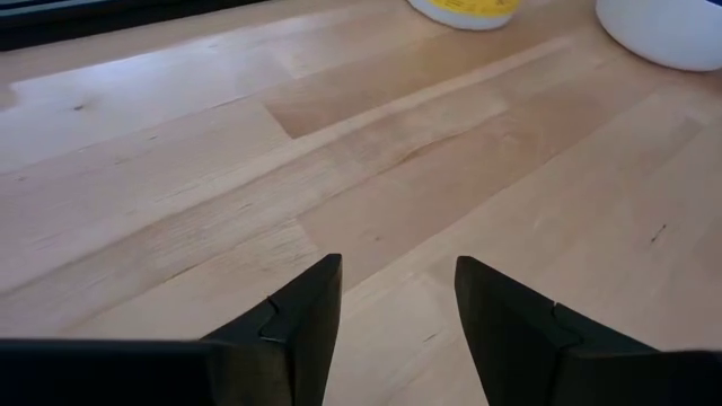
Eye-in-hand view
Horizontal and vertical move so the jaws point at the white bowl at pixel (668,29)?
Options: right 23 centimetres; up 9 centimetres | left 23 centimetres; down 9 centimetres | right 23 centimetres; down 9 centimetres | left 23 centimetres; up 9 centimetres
right 23 centimetres; up 9 centimetres
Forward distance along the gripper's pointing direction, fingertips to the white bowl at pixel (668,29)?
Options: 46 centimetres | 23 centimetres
23 centimetres
